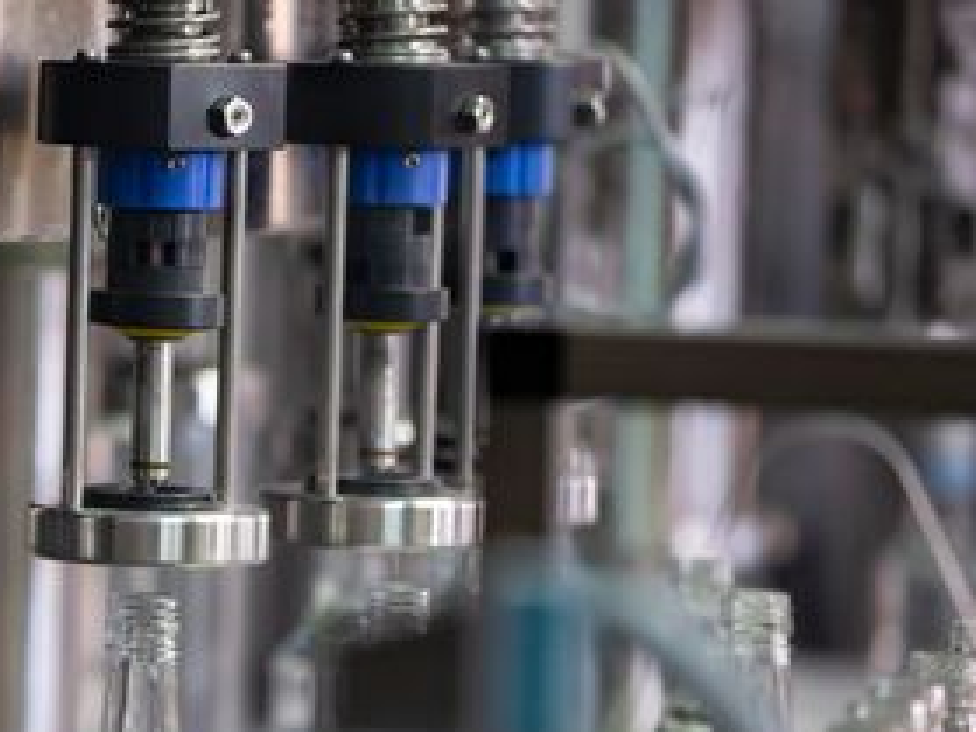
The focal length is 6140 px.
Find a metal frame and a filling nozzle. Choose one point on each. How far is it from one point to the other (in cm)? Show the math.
Metal frame: at (148, 527), depth ≈ 267.9 cm
Filling nozzle: at (152, 411), depth ≈ 275.2 cm
Difference across the image ≈ 5.3 cm
Depth difference = 275.2 - 267.9 = 7.3 cm
Distance = √(difference across the image² + depth difference²) = √(5.3² + 7.3²) = 9.0 cm
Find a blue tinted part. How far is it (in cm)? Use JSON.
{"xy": [162, 183], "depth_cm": 269.8}
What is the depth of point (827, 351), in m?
2.220
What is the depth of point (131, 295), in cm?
271.1
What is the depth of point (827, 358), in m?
2.221
